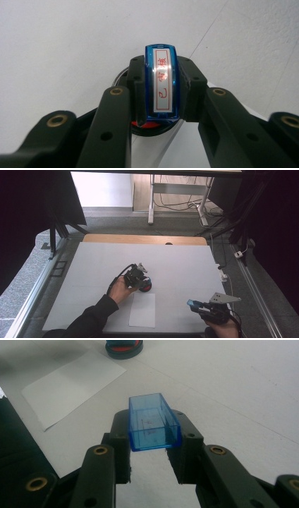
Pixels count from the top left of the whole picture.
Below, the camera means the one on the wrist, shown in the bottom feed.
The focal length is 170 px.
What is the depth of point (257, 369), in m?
0.24
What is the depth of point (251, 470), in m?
0.17
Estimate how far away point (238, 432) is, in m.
0.19
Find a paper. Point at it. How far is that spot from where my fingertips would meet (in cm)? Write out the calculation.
Where the fingertips would meet: at (146, 423), depth ≈ 11.2 cm
Paper: at (73, 380), depth ≈ 28.5 cm
Forward = object depth - fingertip depth = 28.5 - 11.2 = 17.3 cm
Right of the fingertips ≈ -11.0 cm
Down from the fingertips ≈ -6.3 cm
Distance = √(forward² + right² + down²) = √(17.3² + (-11.0)² + (-6.3)²) = 21.4 cm
